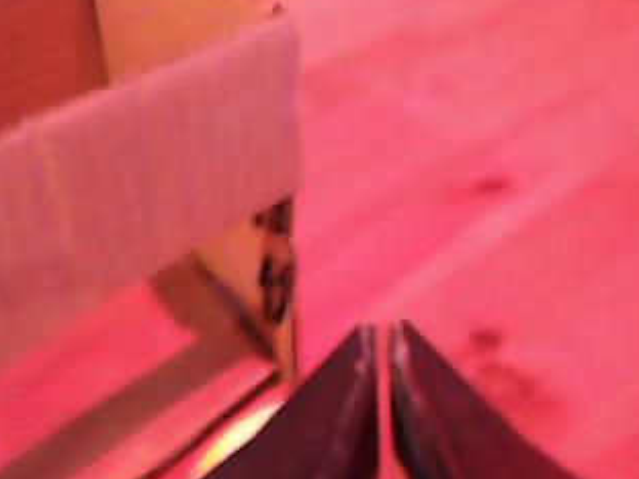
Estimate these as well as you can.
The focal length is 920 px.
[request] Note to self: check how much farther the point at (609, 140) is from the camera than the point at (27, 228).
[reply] About 25 cm
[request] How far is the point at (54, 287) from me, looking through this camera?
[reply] About 26 cm
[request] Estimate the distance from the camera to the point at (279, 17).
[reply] About 27 cm
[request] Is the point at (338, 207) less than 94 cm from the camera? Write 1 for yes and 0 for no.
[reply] 1
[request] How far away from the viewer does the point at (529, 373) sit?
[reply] About 38 cm
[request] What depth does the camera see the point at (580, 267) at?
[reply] About 42 cm
